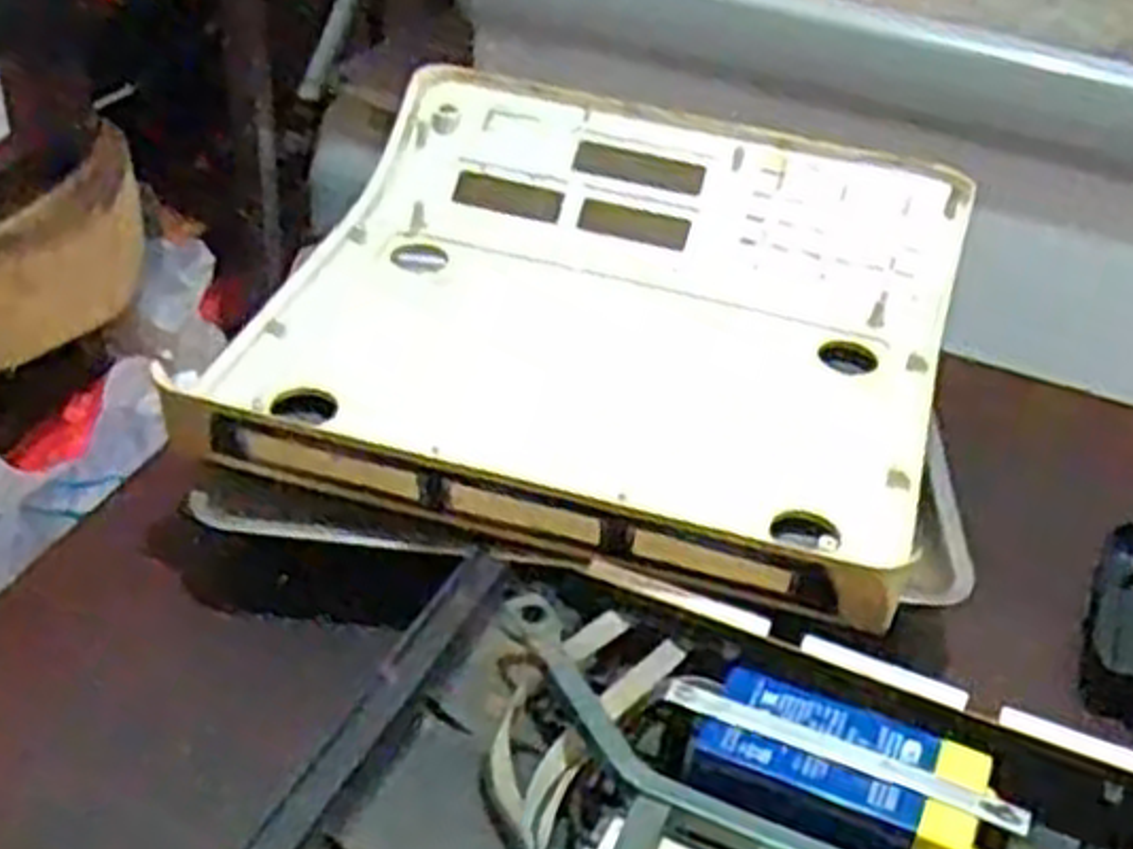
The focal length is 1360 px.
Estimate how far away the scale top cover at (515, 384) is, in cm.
69.6
